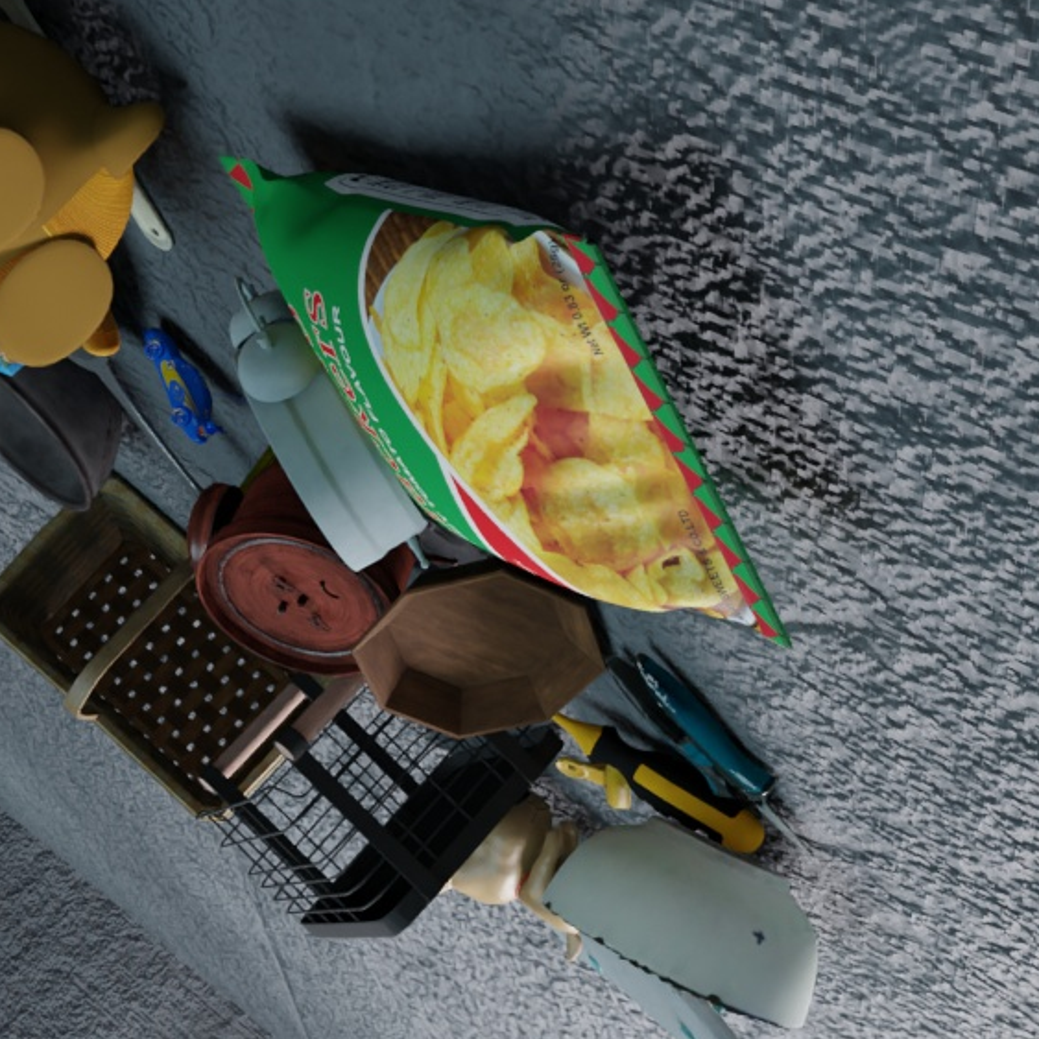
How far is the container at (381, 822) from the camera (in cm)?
108.1
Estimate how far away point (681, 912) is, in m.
0.892
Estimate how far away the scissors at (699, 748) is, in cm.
86.9
